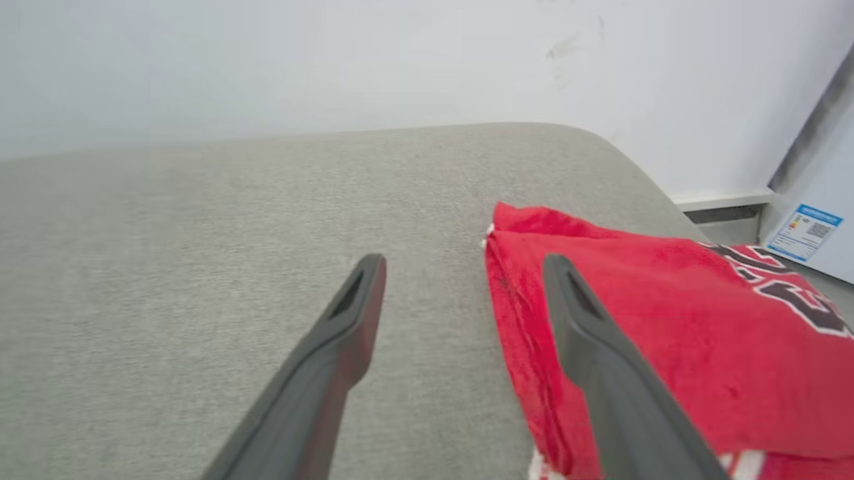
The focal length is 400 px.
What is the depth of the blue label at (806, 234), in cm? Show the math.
True size ≈ 7.6 cm
Opposite edges: (788, 218), (819, 246)
Size in pixels = √((819 - 788)² + (246 - 218)²) = 42 px
Depth = focal length · true size / size in pixels = 400 · 7.6 / 42 = 72.4 cm
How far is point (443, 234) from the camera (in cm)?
26.5
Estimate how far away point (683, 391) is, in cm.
16.4
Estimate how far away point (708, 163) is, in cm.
74.8
